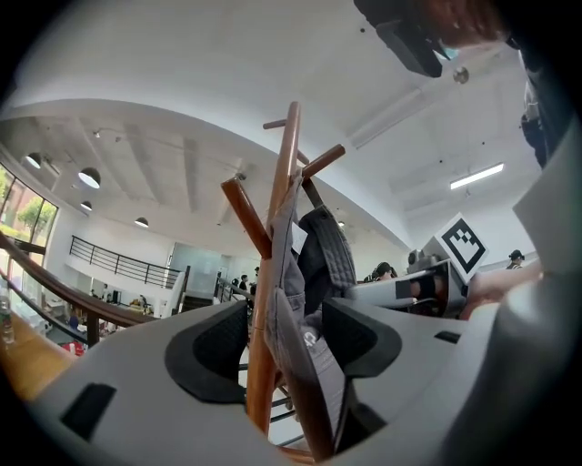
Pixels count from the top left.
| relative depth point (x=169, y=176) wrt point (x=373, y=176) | 71cm |
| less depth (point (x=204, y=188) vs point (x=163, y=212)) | point (x=204, y=188) |
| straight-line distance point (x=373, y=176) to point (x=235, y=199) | 272cm |
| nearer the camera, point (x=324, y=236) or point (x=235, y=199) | point (x=235, y=199) |
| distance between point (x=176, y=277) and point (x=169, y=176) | 342cm |
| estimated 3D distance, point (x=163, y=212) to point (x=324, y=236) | 606cm |
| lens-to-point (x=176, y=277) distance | 399cm |
